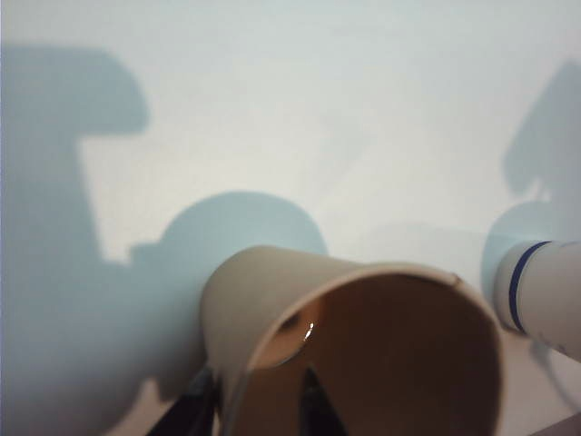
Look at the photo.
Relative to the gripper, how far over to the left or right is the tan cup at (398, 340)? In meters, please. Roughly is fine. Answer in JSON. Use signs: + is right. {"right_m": 0.04}
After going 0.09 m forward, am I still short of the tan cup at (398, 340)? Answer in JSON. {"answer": false}
